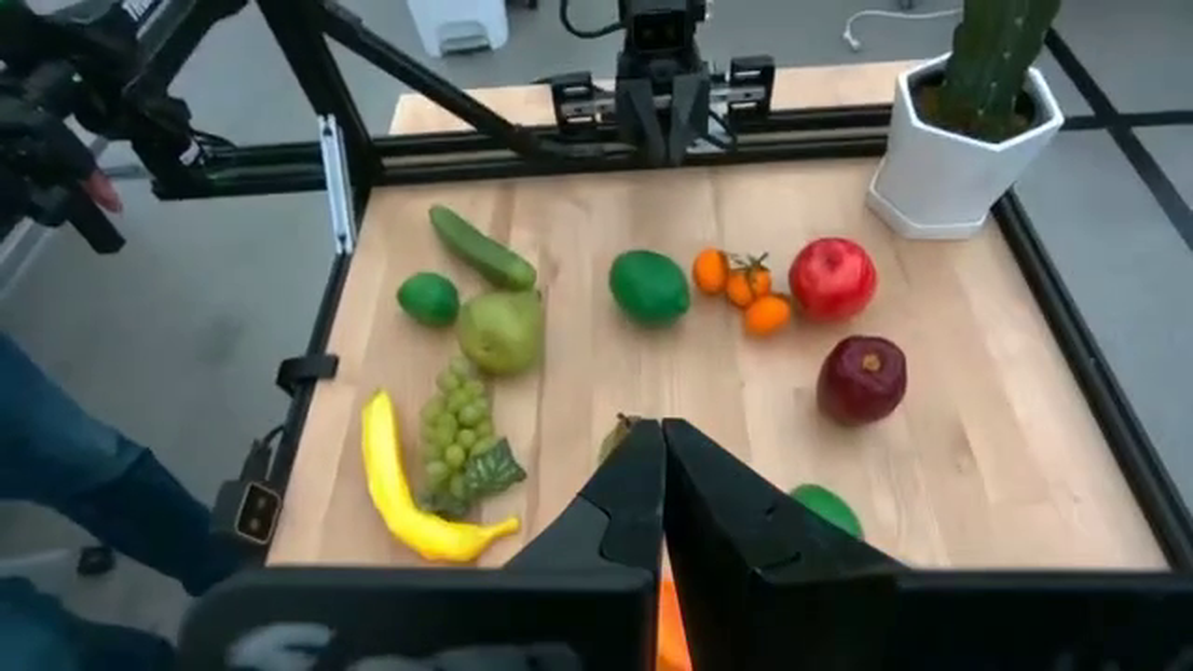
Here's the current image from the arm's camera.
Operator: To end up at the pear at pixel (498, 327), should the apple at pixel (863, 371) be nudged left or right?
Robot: Left.
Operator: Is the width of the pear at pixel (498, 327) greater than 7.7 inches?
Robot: No.
